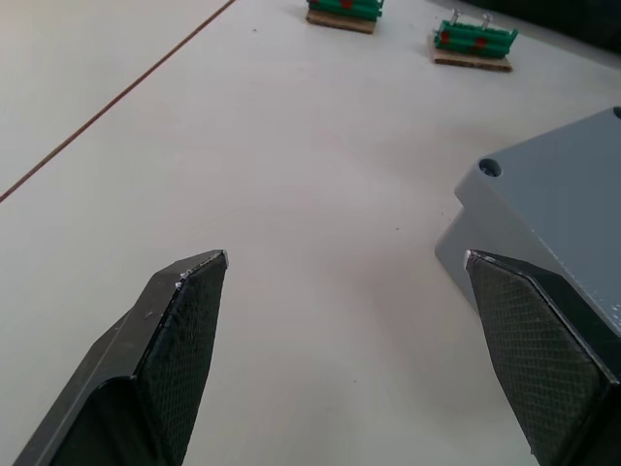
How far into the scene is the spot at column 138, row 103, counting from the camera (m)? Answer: The spot at column 138, row 103 sits about 0.193 metres away.
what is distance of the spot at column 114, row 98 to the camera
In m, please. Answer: 0.193 metres or so.
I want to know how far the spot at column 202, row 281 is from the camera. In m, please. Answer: That's 0.082 metres.
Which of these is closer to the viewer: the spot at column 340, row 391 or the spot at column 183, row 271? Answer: The spot at column 183, row 271 is in front.
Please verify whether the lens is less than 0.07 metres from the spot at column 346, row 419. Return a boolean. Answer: false
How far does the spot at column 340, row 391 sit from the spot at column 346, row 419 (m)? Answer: About 0.009 metres, straight-line.
